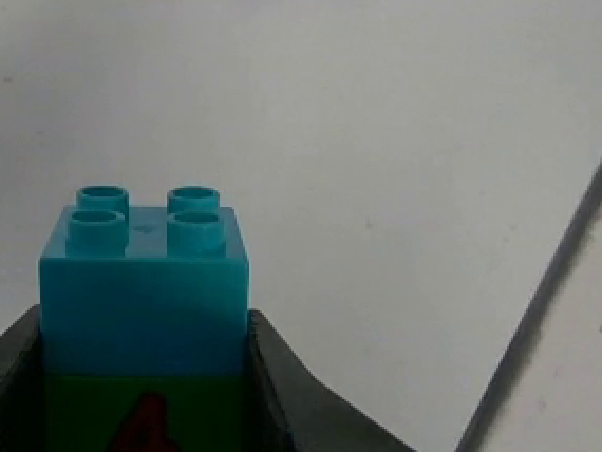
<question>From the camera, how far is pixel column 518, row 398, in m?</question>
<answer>0.444 metres</answer>
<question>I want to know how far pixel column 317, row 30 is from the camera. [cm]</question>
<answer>38.1 centimetres</answer>
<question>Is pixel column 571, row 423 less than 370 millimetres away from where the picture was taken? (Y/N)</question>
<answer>N</answer>
